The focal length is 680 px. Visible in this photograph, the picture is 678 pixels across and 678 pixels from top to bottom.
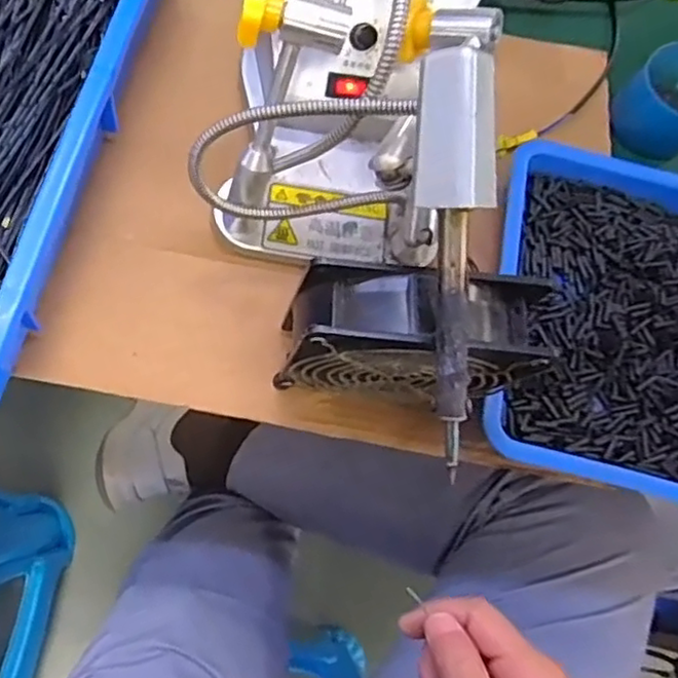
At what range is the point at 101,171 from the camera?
44.5 cm

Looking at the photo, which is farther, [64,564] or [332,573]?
[332,573]

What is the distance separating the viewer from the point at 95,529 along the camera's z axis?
3.445ft

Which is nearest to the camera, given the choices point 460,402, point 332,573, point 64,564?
point 460,402

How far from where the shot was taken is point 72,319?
0.411 metres

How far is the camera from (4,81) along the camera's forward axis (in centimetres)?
39.8

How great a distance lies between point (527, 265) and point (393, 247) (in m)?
0.091

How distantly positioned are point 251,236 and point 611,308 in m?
0.234

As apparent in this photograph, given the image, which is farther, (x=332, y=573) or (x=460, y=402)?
(x=332, y=573)

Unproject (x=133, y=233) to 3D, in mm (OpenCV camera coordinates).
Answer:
(-142, -73, 432)

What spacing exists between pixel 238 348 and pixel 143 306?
67 millimetres

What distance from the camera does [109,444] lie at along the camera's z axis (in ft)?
2.418

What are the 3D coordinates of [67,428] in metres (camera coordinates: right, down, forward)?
(-0.445, 0.139, 1.046)

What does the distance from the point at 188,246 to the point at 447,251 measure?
19.4cm

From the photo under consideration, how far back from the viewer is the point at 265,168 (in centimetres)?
39.0

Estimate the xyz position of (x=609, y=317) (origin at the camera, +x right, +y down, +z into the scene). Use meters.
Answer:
(0.161, -0.018, 0.469)

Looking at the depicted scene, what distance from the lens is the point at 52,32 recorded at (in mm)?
403

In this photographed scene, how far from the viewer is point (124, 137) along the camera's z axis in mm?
455

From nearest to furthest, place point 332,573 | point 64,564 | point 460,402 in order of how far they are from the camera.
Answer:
1. point 460,402
2. point 64,564
3. point 332,573

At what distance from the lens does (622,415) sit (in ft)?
1.505

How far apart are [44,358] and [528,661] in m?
0.321

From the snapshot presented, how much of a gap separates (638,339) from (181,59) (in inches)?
14.38
